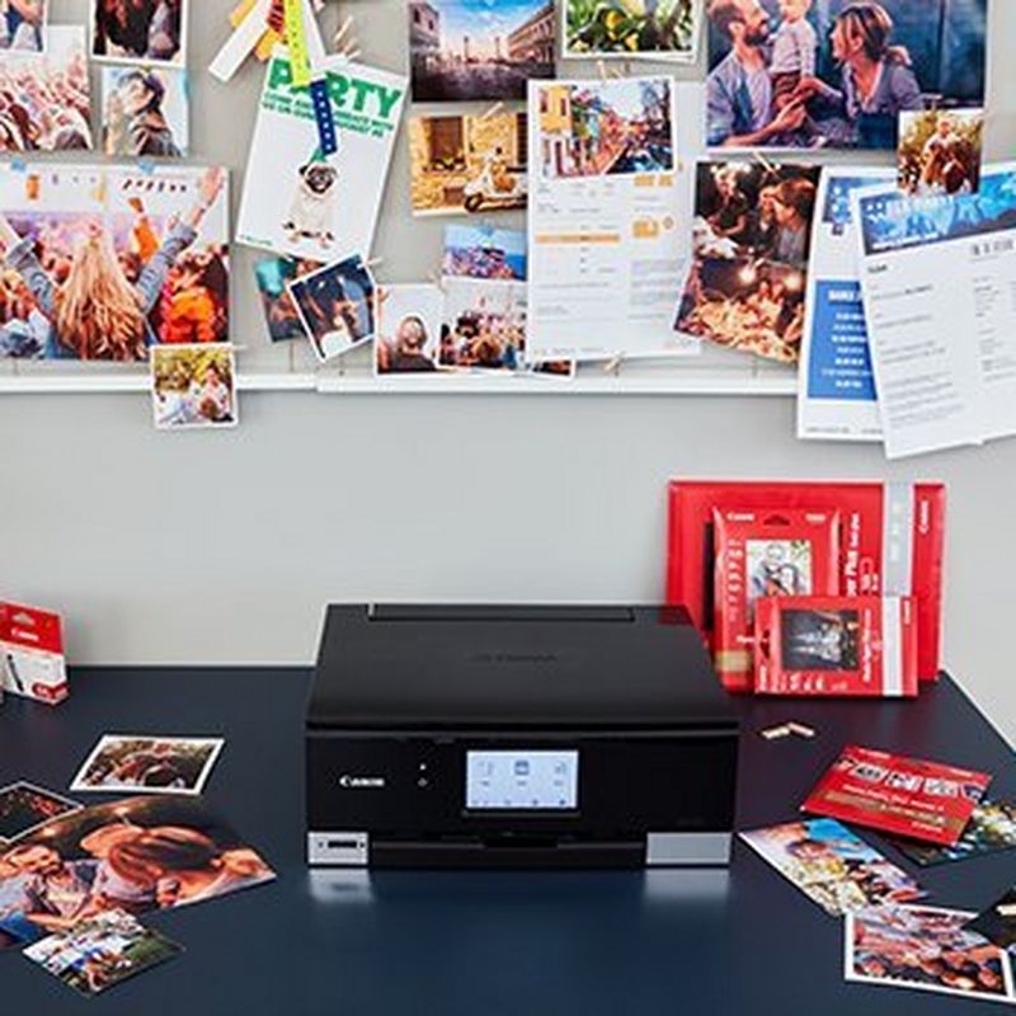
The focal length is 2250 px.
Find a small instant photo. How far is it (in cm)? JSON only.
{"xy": [147, 765], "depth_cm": 213.2}
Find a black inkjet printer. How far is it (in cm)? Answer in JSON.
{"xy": [520, 738], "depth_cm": 193.2}
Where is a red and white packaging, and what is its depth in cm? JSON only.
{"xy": [865, 544], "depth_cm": 235.0}
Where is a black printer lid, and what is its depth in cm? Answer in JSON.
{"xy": [513, 669], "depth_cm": 203.9}
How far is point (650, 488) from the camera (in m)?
2.364
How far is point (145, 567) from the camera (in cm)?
237.3
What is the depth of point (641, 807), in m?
1.956
